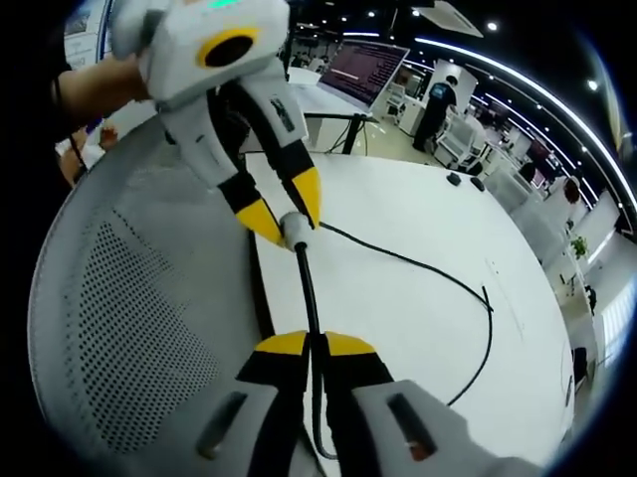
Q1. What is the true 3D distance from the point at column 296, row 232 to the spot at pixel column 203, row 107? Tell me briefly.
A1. approx 10.0 cm

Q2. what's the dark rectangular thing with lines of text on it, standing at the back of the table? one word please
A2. monitor

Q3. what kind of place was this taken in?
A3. an open-plan office

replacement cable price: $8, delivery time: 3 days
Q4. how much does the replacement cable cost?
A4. the replacement cable costs $8.

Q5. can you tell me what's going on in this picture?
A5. two grippers with yellow tips are holding a black cable over a white table, with people and desks in the background.

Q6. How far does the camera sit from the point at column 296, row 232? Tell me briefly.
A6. That's 13.8 cm.

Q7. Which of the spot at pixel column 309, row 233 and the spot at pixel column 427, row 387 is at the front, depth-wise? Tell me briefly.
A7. Pretty sure it's the spot at pixel column 309, row 233.

